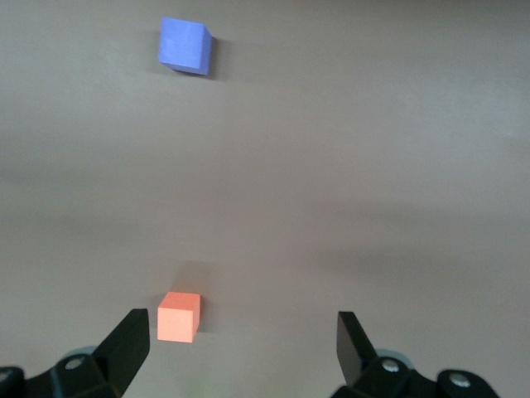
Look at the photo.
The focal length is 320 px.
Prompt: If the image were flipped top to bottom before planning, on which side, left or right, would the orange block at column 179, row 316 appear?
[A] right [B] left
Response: B

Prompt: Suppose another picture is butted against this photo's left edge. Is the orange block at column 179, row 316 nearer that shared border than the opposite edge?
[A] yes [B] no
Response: A

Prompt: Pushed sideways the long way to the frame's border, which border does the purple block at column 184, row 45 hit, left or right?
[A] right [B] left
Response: A

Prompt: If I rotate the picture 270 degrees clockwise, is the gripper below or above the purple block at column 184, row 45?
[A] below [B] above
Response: B

